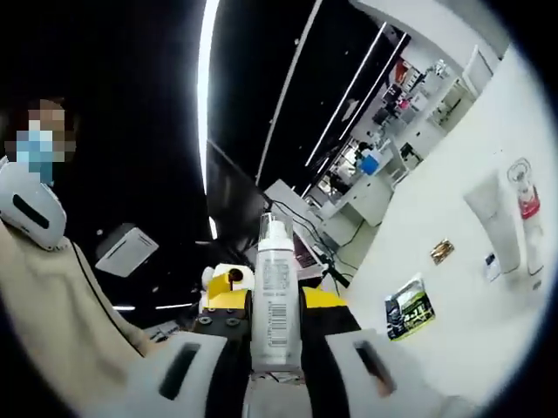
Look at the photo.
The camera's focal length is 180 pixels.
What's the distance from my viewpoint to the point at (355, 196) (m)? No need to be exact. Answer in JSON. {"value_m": 2.9}
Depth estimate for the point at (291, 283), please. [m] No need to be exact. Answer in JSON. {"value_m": 0.1}
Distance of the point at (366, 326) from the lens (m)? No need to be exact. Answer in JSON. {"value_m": 0.4}
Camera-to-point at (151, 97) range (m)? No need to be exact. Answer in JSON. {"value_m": 1.2}
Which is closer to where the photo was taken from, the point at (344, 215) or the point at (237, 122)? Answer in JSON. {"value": "point at (237, 122)"}
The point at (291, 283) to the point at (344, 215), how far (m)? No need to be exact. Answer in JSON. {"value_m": 4.0}
